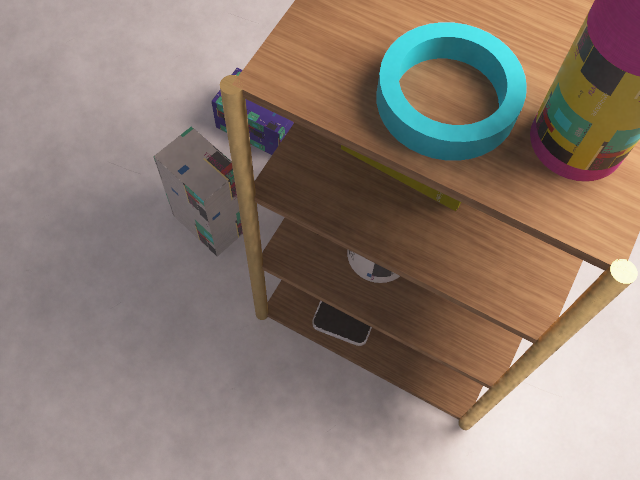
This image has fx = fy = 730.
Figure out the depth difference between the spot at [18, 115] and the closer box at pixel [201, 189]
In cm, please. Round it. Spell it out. Twenty-three centimetres
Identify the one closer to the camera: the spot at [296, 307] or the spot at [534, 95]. The spot at [534, 95]
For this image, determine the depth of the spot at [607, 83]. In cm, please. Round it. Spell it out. Forty-two centimetres
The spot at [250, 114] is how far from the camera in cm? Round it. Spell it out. One hundred four centimetres
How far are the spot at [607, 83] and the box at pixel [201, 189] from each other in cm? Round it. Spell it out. Fifty-five centimetres
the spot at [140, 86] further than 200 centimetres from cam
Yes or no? No
